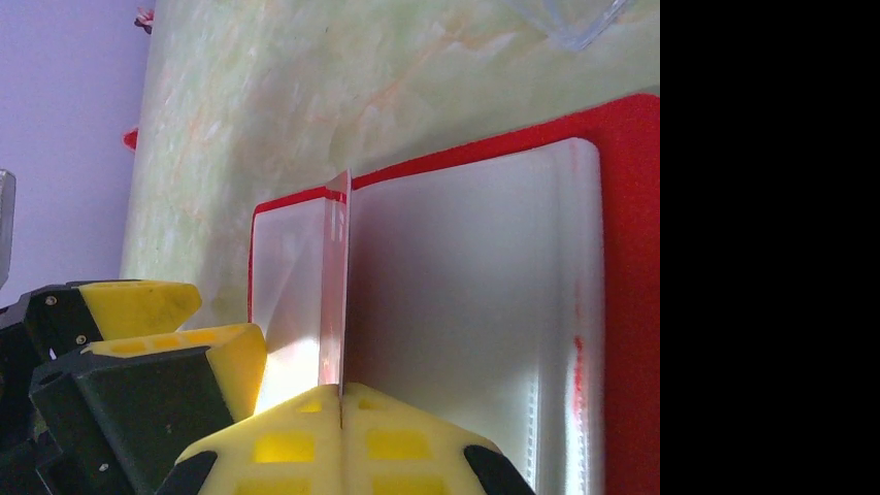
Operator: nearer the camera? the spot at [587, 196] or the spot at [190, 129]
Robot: the spot at [587, 196]
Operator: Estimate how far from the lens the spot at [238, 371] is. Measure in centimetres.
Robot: 13.8 cm
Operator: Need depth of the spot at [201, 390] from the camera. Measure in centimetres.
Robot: 12.7 cm
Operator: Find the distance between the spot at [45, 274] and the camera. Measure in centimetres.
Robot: 54.2 cm
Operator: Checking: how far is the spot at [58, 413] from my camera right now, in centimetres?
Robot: 10.9 cm
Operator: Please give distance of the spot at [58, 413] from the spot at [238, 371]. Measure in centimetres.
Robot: 5.2 cm
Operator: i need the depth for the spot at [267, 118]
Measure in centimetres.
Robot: 20.6 cm
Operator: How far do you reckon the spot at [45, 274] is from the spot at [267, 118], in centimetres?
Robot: 50.2 cm
